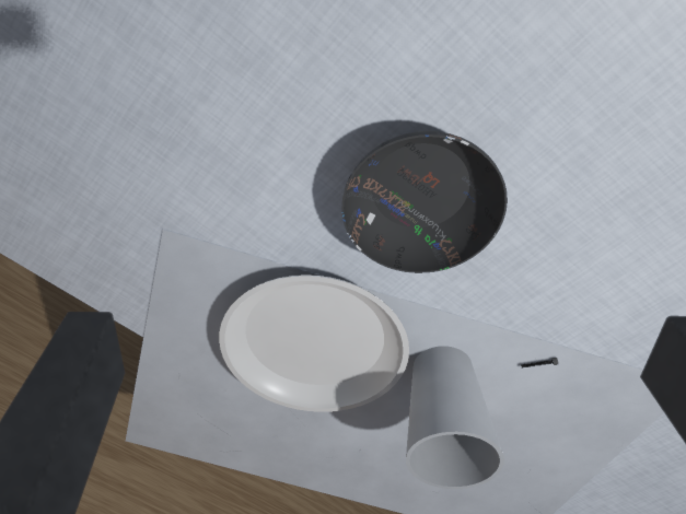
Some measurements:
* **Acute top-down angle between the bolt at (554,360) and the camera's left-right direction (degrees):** 17
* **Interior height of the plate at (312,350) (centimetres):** 1.4
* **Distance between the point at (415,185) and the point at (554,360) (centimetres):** 20.1
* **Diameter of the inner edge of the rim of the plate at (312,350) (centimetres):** 14.6
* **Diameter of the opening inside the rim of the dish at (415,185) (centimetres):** 10.1
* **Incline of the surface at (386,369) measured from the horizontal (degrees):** 42
